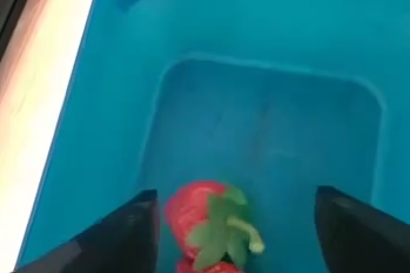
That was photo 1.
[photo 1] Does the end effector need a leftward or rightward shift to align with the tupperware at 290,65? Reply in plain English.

I'd say right.

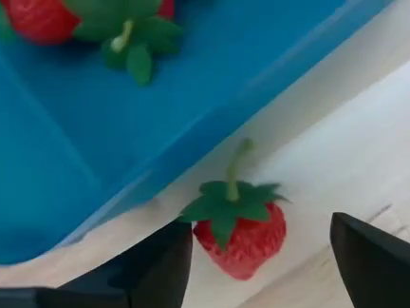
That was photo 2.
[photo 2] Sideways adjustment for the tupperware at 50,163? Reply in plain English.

Around 0.077m to the left.

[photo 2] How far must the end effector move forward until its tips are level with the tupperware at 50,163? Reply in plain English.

Something like 0.010m.

